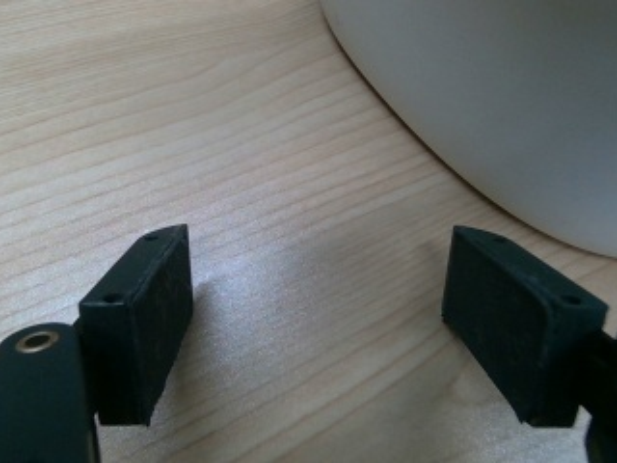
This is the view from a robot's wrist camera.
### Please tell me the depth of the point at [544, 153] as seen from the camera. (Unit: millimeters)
101 millimeters

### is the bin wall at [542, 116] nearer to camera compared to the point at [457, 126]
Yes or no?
yes

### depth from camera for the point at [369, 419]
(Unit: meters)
0.095 meters

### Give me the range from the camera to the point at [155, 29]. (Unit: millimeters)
158 millimeters

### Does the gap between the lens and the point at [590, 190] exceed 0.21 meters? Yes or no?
no

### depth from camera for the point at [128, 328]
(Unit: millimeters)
63 millimeters

